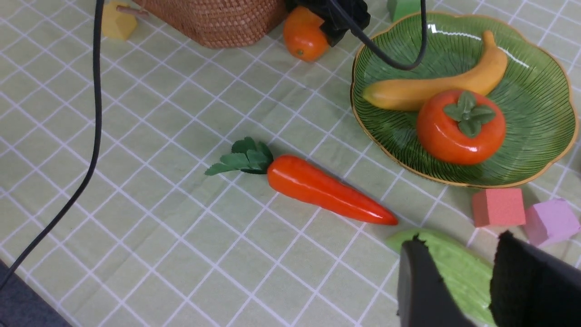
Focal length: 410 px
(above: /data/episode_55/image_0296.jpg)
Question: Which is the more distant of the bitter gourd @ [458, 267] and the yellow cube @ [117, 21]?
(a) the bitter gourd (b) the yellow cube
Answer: b

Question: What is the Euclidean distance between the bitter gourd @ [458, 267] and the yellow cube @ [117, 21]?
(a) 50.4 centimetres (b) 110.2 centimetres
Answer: a

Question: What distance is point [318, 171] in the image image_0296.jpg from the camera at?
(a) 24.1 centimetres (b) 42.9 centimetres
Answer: b

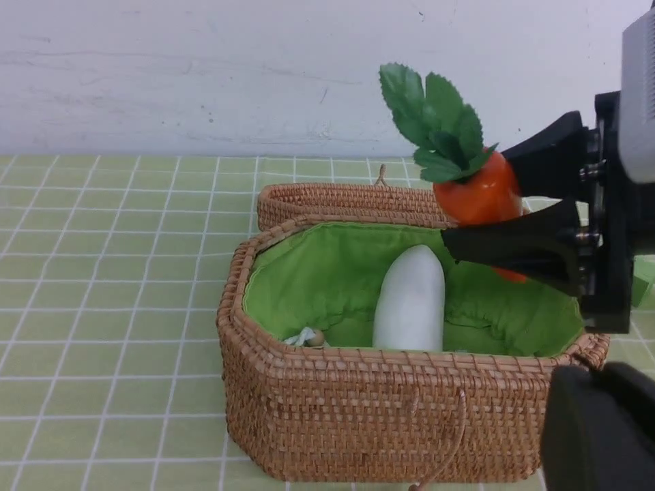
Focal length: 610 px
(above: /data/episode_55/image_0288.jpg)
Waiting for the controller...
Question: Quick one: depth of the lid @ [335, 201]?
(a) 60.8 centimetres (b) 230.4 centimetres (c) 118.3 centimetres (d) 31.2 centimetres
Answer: a

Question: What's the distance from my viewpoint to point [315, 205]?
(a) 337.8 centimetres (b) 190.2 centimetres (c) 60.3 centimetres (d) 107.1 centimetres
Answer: c

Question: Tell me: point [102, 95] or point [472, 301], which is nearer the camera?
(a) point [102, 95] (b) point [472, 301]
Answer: b

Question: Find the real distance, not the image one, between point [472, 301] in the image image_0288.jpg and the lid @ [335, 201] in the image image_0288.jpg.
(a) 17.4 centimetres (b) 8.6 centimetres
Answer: a

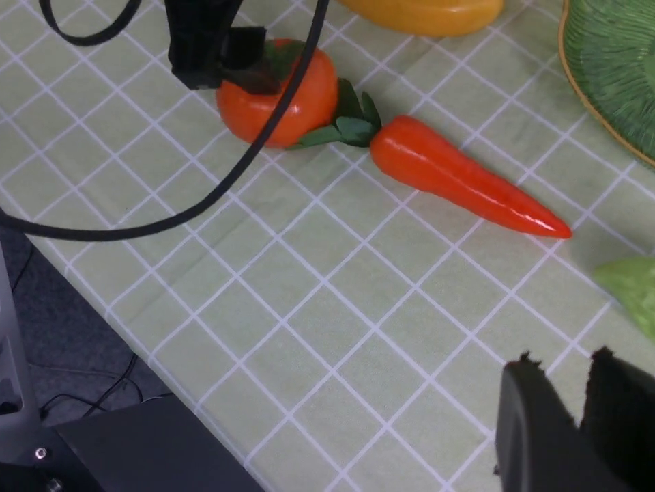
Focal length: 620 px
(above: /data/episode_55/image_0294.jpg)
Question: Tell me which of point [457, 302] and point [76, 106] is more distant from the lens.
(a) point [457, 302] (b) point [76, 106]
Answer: b

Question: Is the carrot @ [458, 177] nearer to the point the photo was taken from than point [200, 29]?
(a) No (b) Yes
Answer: a

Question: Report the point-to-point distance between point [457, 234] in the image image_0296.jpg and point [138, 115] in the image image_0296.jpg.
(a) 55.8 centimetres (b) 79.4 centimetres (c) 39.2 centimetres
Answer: c

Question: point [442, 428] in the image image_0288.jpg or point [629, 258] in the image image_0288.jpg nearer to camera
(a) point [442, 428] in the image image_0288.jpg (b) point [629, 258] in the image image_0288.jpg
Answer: b

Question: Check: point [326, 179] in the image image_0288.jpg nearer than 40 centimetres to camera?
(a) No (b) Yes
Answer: a

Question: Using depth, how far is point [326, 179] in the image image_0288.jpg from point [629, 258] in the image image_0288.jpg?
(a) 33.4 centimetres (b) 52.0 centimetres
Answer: b

